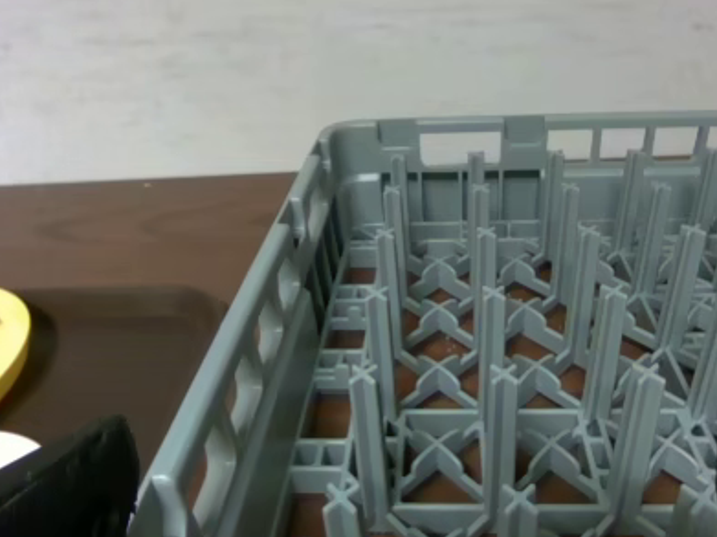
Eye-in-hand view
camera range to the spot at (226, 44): 22.0 inches.
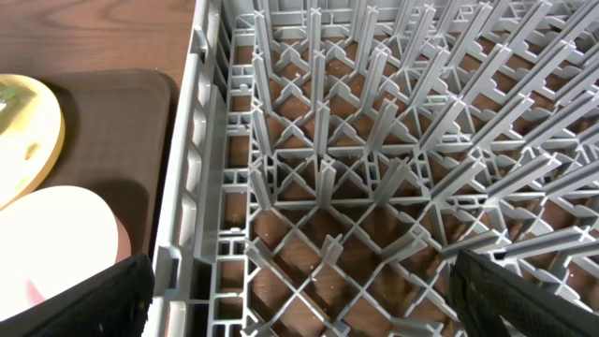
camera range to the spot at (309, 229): 11.2 inches.
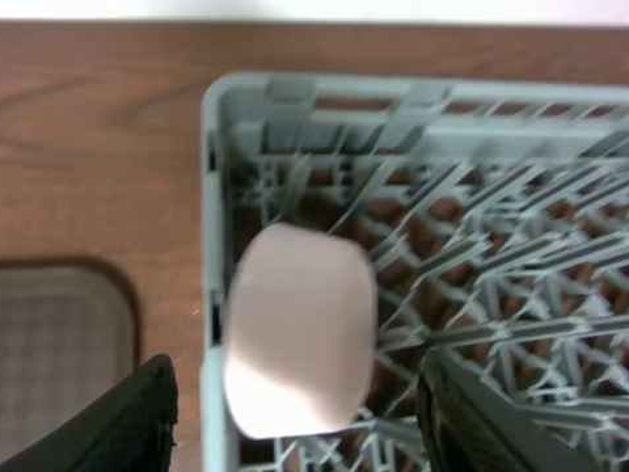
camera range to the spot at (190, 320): 12.0 inches.
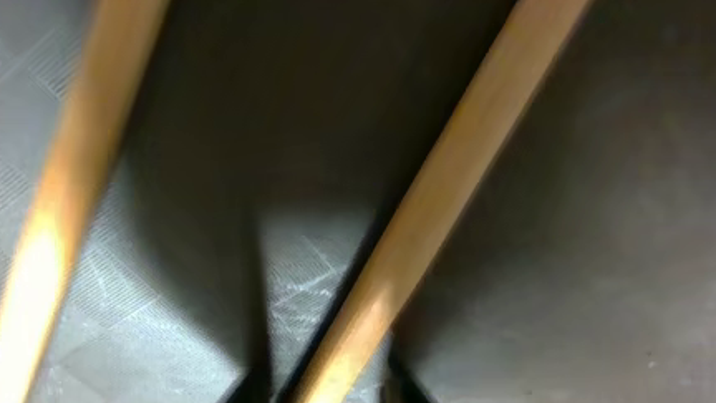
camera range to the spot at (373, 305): 3.4 inches.
